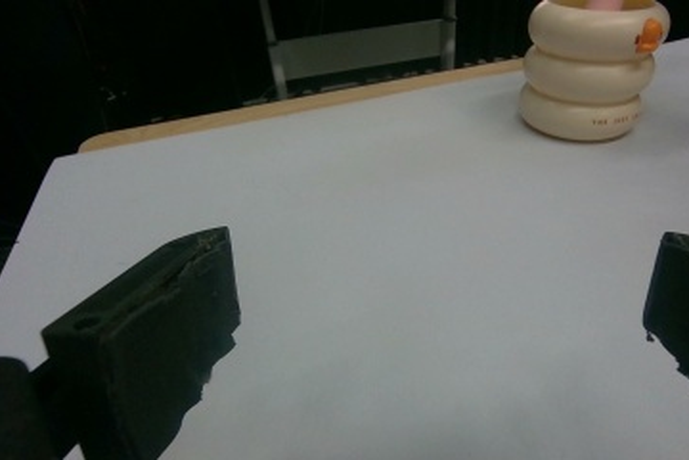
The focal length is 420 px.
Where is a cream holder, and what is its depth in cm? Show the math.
Position in the image: (588, 62)
Edge pixels: (524, 60), (652, 74)
Span in the image = sqrt((652 - 524)^2 + (74 - 60)^2) = 129 px
True span: about 9.7 cm
Depth = focal length * true span / span in the image = 420 * 9.7 / 129 = 31.6 cm
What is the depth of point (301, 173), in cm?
32.2
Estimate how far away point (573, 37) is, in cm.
30.2
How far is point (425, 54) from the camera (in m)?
1.845
